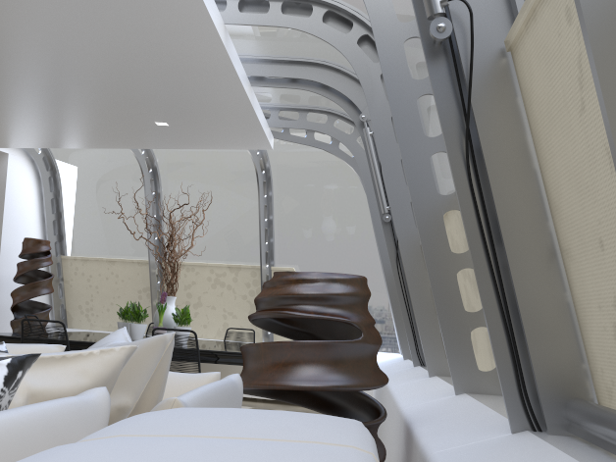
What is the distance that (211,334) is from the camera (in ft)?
37.8

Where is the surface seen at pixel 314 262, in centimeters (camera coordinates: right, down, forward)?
(8, 40, 1098)

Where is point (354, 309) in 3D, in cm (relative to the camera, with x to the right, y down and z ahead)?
(19, 32, 351)

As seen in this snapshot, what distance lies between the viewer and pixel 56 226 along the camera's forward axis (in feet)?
39.3

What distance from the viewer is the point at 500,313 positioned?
272cm

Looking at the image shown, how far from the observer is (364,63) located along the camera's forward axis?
236 inches

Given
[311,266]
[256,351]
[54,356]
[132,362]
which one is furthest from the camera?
[311,266]

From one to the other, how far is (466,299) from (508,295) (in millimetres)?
2245

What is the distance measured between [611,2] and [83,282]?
37.2 ft

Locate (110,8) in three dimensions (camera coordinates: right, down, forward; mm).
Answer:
(-1236, -1388, 5552)

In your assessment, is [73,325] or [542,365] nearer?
[542,365]

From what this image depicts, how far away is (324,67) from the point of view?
24.6 ft

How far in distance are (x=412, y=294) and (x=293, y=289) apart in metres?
2.46

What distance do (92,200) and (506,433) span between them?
9.80m

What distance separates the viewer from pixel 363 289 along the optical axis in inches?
140

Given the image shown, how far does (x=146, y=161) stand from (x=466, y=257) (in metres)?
7.68

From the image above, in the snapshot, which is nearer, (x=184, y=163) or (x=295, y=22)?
(x=295, y=22)

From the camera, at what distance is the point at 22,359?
4.74 feet

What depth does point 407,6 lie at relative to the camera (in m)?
5.01

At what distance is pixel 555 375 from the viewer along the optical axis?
2603 mm

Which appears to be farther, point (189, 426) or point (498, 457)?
point (498, 457)

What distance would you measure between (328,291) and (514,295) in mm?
921

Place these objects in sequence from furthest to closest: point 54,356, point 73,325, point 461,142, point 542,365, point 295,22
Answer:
1. point 73,325
2. point 295,22
3. point 461,142
4. point 542,365
5. point 54,356
